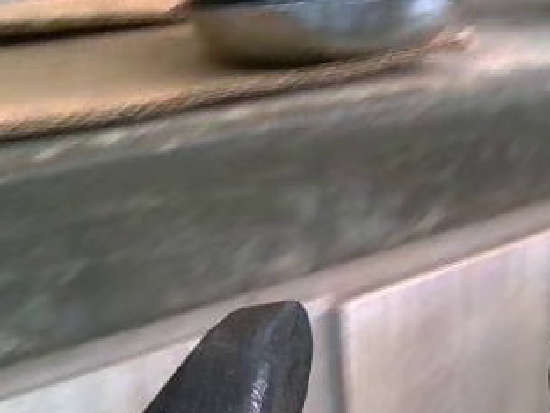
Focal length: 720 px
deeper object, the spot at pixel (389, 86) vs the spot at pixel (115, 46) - The spot at pixel (115, 46)
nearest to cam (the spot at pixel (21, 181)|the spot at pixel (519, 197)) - The spot at pixel (21, 181)
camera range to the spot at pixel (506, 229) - 0.376 meters
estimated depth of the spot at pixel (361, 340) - 0.352 meters
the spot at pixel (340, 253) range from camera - 0.333 meters
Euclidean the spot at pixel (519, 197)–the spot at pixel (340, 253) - 0.110 meters
